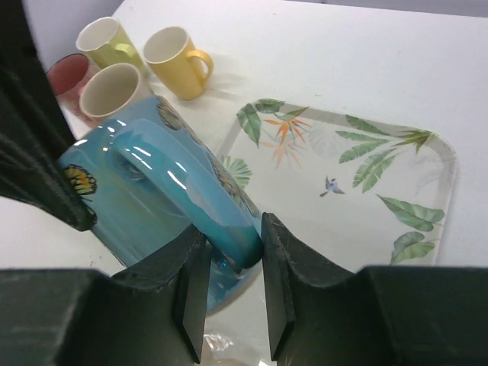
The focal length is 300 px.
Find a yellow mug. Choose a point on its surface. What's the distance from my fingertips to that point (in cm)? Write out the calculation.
Where the fingertips would meet: pixel (236, 219), depth ≈ 14.9 cm
Yellow mug: pixel (184, 80), depth ≈ 49.3 cm
Forward = object depth − fingertip depth = 49.3 − 14.9 = 34.4 cm
Right of the fingertips ≈ -9.3 cm
Down from the fingertips ≈ -18.6 cm
Distance = √(forward² + right² + down²) = √(34.4² + (-9.3)² + (-18.6)²) = 40.2 cm
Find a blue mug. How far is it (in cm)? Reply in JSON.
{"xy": [116, 160], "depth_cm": 13.9}
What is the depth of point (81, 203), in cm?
14.9
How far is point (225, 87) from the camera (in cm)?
53.2
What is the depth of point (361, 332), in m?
0.037
